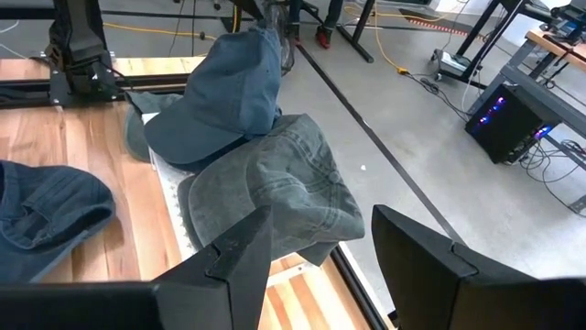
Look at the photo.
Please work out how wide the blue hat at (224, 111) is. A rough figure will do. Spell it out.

Five inches

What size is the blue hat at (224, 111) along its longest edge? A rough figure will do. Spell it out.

Nine inches

